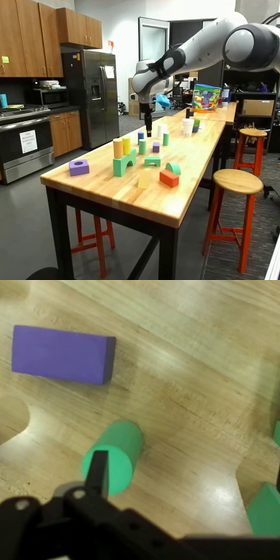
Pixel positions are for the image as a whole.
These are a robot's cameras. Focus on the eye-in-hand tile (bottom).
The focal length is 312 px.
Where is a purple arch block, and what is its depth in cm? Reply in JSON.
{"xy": [58, 353], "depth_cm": 24.1}
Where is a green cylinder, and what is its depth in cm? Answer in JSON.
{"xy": [122, 457], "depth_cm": 22.0}
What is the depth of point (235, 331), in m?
0.26
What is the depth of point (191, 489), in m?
0.30
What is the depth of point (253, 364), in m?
0.26
